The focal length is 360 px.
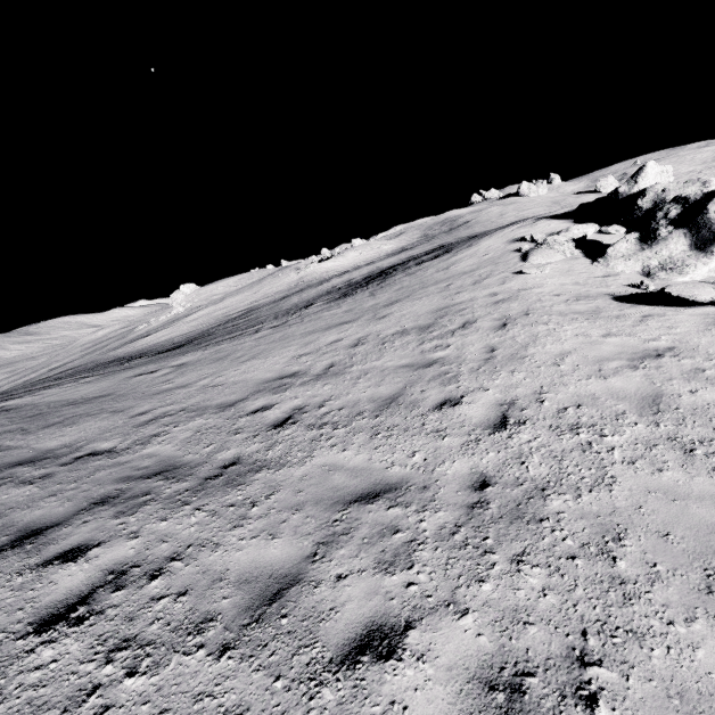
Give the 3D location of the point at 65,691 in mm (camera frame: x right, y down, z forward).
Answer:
(-2418, 2767, 3009)

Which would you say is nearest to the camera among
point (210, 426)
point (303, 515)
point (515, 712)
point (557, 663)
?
point (515, 712)

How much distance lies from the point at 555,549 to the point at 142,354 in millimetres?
29302

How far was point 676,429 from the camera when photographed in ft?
15.9

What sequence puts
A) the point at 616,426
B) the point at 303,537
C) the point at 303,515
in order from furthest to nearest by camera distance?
the point at 616,426
the point at 303,515
the point at 303,537

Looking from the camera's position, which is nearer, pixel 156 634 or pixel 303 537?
pixel 156 634

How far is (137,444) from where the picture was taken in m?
7.95

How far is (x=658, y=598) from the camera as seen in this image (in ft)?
9.65

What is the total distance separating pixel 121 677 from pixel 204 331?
29.4m

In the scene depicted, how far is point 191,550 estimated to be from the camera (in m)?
4.36

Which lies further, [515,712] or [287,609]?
[287,609]

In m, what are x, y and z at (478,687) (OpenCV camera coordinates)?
(0.86, 2.33, 2.56)

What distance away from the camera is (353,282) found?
83.5 ft

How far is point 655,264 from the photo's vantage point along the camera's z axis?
11.4m

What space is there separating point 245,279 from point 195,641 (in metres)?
61.5

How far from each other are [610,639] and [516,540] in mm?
1050

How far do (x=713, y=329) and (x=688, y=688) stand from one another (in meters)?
7.45

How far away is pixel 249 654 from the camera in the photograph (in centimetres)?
305

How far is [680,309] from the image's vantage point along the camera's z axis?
335 inches

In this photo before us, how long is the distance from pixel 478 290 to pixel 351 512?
9.93 m

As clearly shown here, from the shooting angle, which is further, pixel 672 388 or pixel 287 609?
pixel 672 388

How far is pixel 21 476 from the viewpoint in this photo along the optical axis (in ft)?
24.4

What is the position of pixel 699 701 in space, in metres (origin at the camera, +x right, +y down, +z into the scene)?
(2.18, 2.20, 2.30)
